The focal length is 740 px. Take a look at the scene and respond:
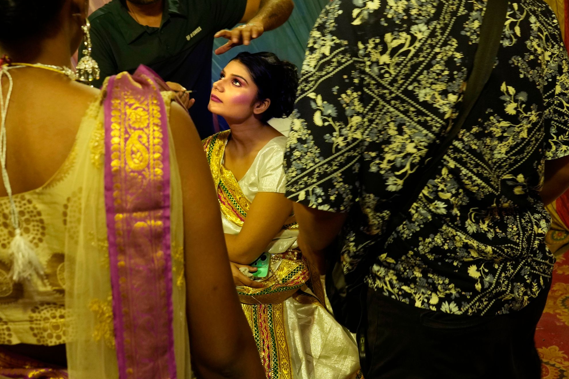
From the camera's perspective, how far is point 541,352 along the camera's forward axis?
9.83 feet

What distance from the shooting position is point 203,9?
2.88m

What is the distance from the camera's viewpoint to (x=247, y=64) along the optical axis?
7.77 ft

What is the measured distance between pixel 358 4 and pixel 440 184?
1.22 ft

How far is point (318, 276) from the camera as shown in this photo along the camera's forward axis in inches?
92.2

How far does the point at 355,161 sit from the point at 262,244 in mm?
898

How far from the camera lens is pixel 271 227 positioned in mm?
2210

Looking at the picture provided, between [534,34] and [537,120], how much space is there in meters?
0.17

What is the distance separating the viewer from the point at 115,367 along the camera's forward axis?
1.09m

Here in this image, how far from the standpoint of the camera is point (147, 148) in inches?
40.0

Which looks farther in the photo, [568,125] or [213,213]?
[568,125]

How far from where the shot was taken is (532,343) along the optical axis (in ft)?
5.44

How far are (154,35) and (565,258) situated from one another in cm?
235

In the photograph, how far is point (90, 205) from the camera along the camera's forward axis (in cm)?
100

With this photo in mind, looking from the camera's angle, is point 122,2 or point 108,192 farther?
point 122,2

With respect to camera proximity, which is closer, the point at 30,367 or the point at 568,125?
the point at 30,367

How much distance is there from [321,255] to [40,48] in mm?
790

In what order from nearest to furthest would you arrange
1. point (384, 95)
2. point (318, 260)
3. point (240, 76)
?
point (384, 95)
point (318, 260)
point (240, 76)

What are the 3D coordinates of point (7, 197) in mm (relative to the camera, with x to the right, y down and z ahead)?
(-377, 11, 999)

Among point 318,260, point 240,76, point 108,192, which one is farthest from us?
point 240,76

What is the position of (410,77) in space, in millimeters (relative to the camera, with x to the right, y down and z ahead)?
(230, -205, 1347)

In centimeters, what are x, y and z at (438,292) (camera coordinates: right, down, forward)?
(30, 20, 148)

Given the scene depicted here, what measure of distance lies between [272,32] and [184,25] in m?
1.80
